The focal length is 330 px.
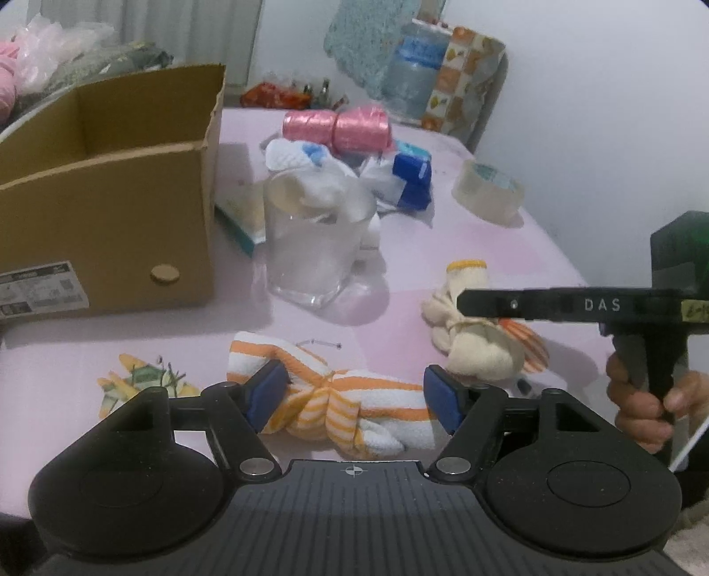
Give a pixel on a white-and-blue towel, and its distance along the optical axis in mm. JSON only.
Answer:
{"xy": [293, 155], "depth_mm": 298}

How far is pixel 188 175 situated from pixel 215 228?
0.14m

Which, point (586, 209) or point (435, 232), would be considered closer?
point (435, 232)

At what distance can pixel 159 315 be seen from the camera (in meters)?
0.20

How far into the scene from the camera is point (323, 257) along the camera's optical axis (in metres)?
0.20

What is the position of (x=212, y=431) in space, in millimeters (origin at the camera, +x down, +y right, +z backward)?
(35, -37, -74)

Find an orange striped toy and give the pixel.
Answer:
[527,341]

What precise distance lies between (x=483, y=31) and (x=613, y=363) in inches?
51.45

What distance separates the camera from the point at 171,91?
316 millimetres

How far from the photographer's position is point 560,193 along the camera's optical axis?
814 mm

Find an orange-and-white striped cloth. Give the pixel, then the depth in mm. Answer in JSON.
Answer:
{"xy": [328, 399], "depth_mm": 145}

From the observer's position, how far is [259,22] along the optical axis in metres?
1.84

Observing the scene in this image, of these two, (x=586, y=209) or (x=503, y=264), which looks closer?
(x=503, y=264)

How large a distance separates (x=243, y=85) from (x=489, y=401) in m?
2.97

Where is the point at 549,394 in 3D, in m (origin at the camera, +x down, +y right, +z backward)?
(0.031, 0.059, -0.087)

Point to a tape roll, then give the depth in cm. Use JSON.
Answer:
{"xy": [488, 195], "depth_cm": 39.3}

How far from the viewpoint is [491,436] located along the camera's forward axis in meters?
0.07

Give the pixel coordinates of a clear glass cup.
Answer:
(310, 253)

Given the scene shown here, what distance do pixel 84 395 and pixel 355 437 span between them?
164 mm

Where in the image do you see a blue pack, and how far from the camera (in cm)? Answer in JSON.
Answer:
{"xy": [412, 177], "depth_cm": 33.5}

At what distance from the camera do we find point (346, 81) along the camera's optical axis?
1948 millimetres

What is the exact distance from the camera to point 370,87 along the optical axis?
166.5 cm

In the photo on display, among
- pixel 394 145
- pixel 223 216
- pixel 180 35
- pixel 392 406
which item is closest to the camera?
pixel 392 406
